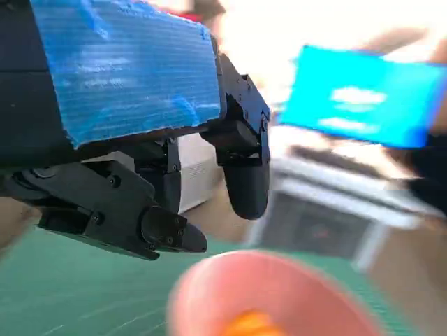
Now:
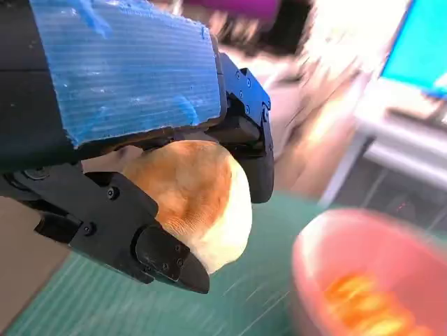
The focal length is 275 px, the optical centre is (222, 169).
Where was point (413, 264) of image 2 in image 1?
[306, 292]
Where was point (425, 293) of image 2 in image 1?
[319, 319]
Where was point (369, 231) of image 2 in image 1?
[265, 266]
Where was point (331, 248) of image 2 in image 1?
[231, 290]
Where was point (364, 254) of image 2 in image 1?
[264, 290]
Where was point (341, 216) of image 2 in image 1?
[237, 256]
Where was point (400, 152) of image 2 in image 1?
[309, 184]
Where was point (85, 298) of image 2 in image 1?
out of view
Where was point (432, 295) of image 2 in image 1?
[324, 319]
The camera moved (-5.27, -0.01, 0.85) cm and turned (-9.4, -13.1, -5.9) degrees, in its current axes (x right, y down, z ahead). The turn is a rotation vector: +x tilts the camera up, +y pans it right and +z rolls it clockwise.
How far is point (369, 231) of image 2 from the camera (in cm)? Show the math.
Match in image 1: (265, 266)
Lens distortion: small
Corrected for the turn = (265, 266) rotated by (9.4, 13.1, 5.9) degrees = (321, 229)
Shift in x = 321 - 369 = -48 px
Pixels from centre = 321 - 222 = 99 px
Depth = (focal length * move right - pixels from centre * move ahead) / shift = (275 * (-5.27) - 99 * 0.85) / (-48) = (-1449.25 - 84.15) / (-48) = -1533.4 / (-48) = 31.9 cm
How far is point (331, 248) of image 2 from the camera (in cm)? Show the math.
Match in image 1: (231, 290)
Lens distortion: small
Corrected for the turn = (231, 290) rotated by (9.4, 13.1, 5.9) degrees = (283, 245)
Shift in x = 283 - 331 = -48 px
Pixels from centre = 283 - 222 = 61 px
Depth = (focal length * move right - pixels from centre * move ahead) / shift = (275 * (-5.27) - 61 * 0.85) / (-48) = (-1449.25 - 51.85) / (-48) = -1501.1 / (-48) = 31.3 cm
